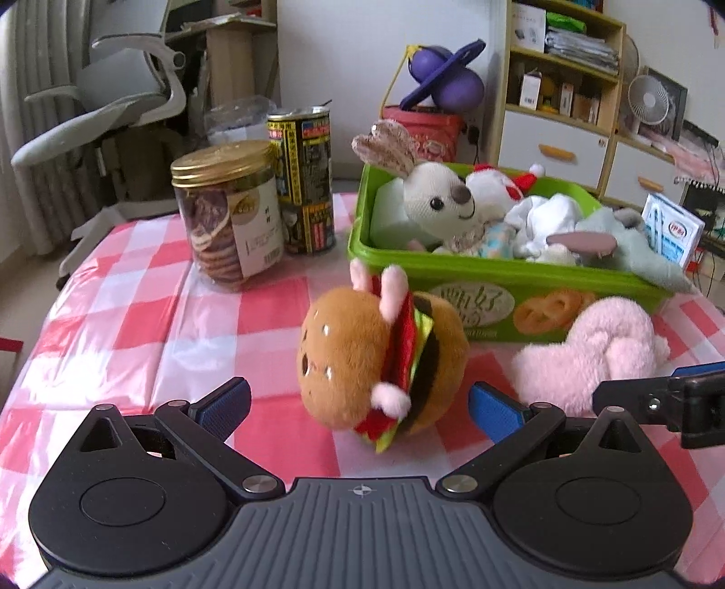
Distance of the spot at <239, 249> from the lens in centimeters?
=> 24.3
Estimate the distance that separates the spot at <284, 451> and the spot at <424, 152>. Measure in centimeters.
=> 99.7
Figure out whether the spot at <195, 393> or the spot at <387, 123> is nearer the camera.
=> spot at <195, 393>
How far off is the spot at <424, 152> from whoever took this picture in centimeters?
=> 95.8
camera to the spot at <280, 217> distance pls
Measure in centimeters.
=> 27.2
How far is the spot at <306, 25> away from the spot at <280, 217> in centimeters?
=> 117.9
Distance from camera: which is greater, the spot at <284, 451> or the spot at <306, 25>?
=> spot at <306, 25>
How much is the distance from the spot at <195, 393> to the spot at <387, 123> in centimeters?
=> 22.3
